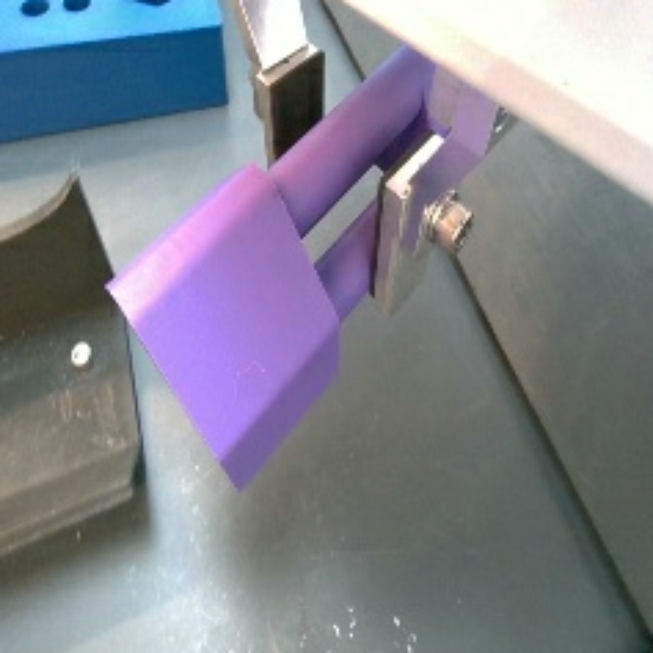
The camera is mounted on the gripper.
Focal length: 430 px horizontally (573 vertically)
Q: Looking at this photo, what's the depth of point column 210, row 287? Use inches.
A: 3.6in
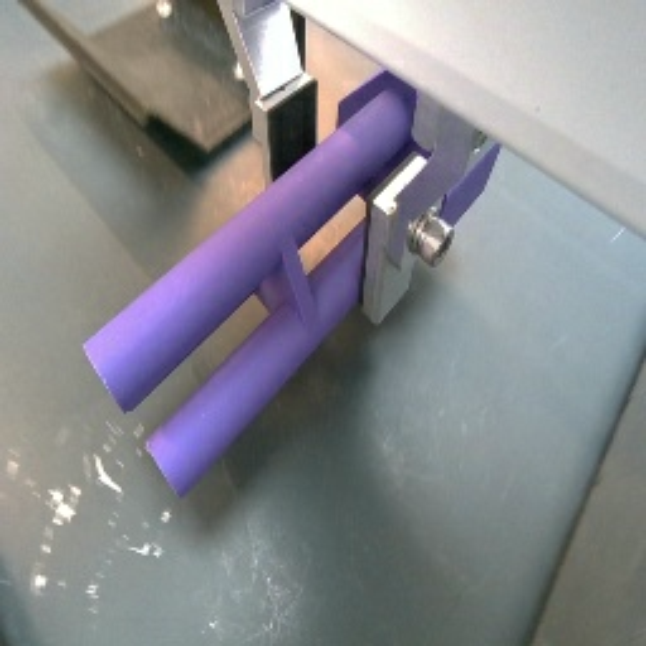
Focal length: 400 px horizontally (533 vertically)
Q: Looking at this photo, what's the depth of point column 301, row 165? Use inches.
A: 4.5in
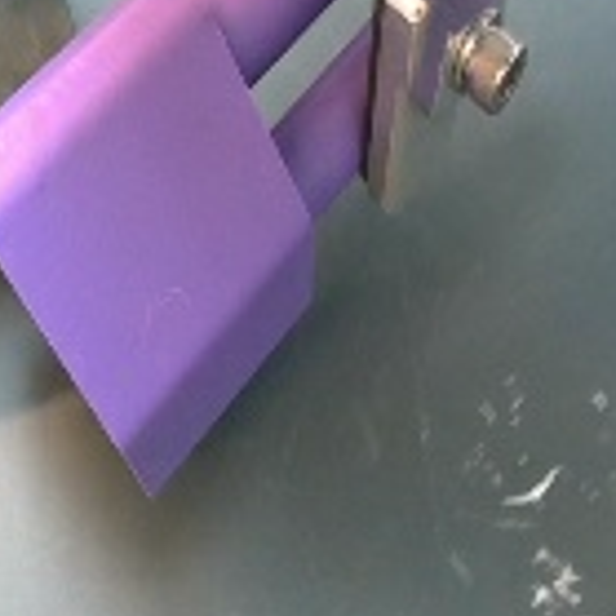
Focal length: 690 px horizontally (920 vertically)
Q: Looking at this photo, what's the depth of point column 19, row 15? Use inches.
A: 7.4in
